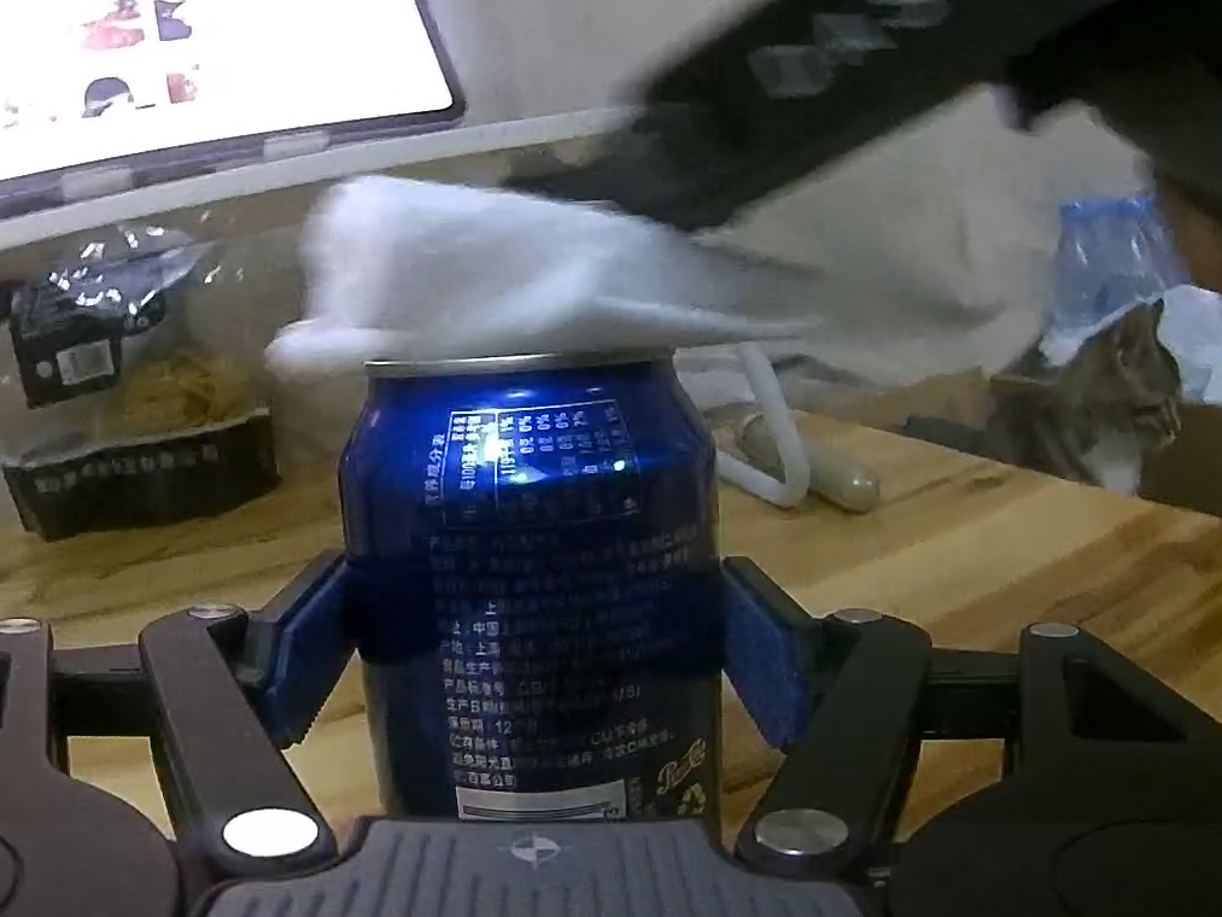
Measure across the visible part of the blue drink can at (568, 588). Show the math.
Actual size ≈ 5.4 cm
Edges: (349, 592), (724, 586)
Size in the image = sqrt((724 - 349)^2 + (592 - 586)^2) = 375 px
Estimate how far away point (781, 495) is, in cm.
45.4
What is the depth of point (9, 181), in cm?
31.6
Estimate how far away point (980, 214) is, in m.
0.840
